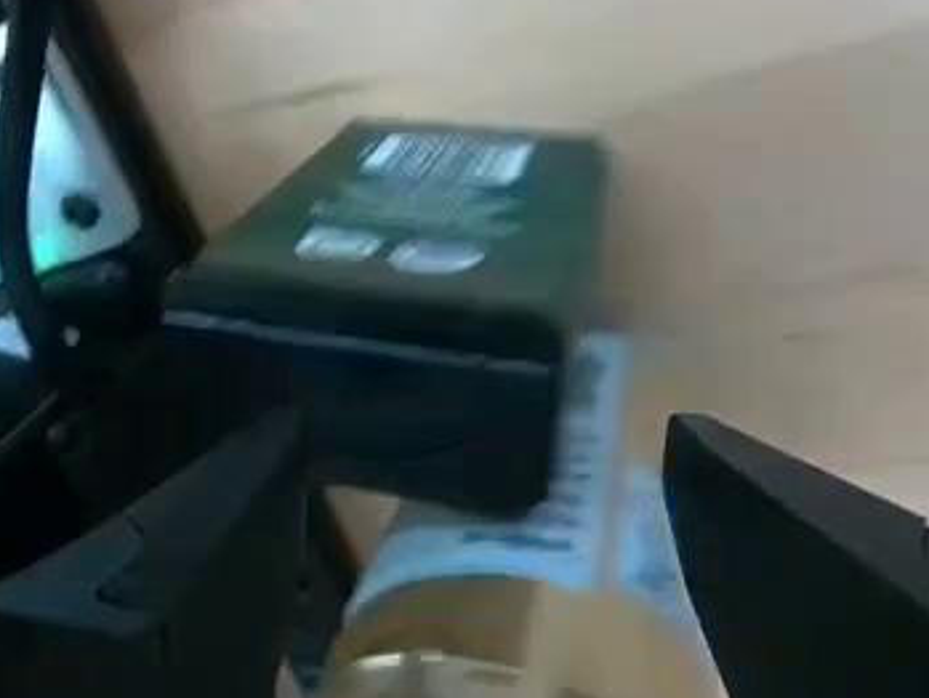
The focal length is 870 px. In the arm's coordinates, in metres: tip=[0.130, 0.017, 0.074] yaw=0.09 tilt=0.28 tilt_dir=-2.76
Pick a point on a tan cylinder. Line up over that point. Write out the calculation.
Tan cylinder: pixel (456, 680)
Going straight down, the gripper lands at: (472, 431)
Gap right in the image ≈ 0.003 m
Gap up in the image ≈ -0.019 m
Image right, in the arm's axes = (cos(yaw), sin(yaw)) = (cos(0.09), sin(0.09)) = (0.996, 0.090)
Image up, in the arm's axes = (-sin(yaw), cos(yaw)) = (-0.090, 0.996)
Move = gap right * image right + gap up * image up = 0.003 * (0.996, 0.090) + (-0.019) * (-0.090, 0.996) = (0.005, -0.019) m
Goal = tip + move = (0.130, 0.017) + (0.005, -0.019) = (0.135, -0.002) m
Distance to move = sqrt(0.005^2 + (-0.019)^2) = 0.01965 m
Already lined up (within 0.02 m)? 0.01965 < 0.02, so yes
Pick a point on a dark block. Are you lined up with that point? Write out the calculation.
Dark block: pixel (405, 294)
Going straight down, the gripper lands at: (472, 431)
Gap right in the image ≈ -0.010 m
Gap up in the image ≈ 0.017 m
Image right, in the arm's axes = (cos(yaw), sin(yaw)) = (cos(0.09), sin(0.09)) = (0.996, 0.090)
Image up, in the arm's axes = (-sin(yaw), cos(yaw)) = (-0.090, 0.996)
Move = gap right * image right + gap up * image up = -0.010 * (0.996, 0.090) + 0.017 * (-0.090, 0.996) = (-0.011, 0.016) m
Goal = tip + move = (0.130, 0.017) + (-0.011, 0.016) = (0.119, 0.033) m
Distance to move = sqrt((-0.011)^2 + 0.016^2) = 0.019 m
Lined up (within 0.02 m)? 0.019 < 0.02, so yes
